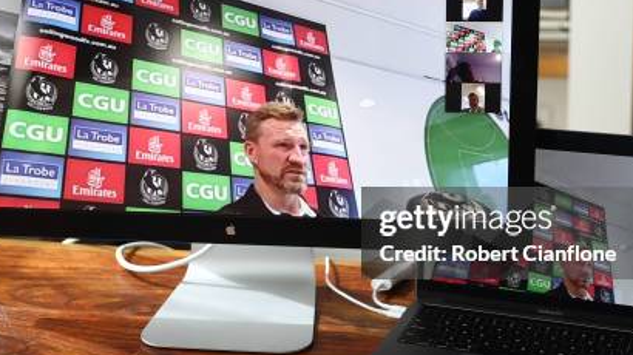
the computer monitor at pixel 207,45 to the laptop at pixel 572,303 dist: 0.45 metres.
